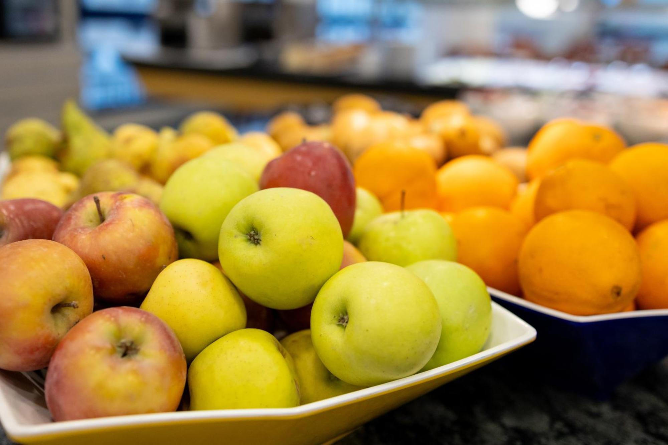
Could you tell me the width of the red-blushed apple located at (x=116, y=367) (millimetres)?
approximately 72mm
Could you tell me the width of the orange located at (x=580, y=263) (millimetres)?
approximately 82mm
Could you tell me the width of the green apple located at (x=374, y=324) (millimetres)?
approximately 70mm
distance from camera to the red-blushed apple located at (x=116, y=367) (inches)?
approximately 15.1in
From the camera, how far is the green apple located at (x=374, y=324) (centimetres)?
approximately 40.5cm
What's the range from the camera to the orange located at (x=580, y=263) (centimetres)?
approximately 51.4cm
